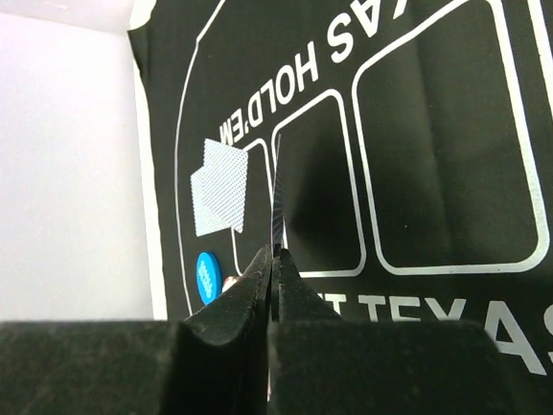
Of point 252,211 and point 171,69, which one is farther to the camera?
point 171,69

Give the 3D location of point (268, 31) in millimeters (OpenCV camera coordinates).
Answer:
(-5, -113, 241)

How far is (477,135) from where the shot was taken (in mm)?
123

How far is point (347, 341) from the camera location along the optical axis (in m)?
0.033

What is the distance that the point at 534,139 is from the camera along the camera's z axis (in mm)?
108

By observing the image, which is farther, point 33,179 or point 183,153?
point 33,179

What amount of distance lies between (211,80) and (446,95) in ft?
0.787

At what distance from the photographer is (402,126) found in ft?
0.495

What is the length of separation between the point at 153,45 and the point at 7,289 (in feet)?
1.303

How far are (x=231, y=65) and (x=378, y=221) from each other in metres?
0.190

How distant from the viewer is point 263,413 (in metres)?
0.077

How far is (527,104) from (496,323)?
0.229ft

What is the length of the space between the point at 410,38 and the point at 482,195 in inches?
2.69

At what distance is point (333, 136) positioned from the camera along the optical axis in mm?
189

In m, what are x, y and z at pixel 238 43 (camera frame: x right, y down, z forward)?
(-0.028, -0.122, 0.280)

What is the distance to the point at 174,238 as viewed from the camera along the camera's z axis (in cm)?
45.6

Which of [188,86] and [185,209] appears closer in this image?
[188,86]

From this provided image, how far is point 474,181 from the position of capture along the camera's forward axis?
0.409ft

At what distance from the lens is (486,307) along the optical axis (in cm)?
12.3

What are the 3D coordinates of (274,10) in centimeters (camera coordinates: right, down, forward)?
(-0.1, -12.2, 23.3)

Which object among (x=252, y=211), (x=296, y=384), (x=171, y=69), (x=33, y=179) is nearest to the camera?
(x=296, y=384)

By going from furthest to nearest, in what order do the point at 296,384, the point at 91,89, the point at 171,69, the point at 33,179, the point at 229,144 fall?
1. the point at 91,89
2. the point at 33,179
3. the point at 171,69
4. the point at 229,144
5. the point at 296,384

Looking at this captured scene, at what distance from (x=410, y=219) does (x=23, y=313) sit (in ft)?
1.937
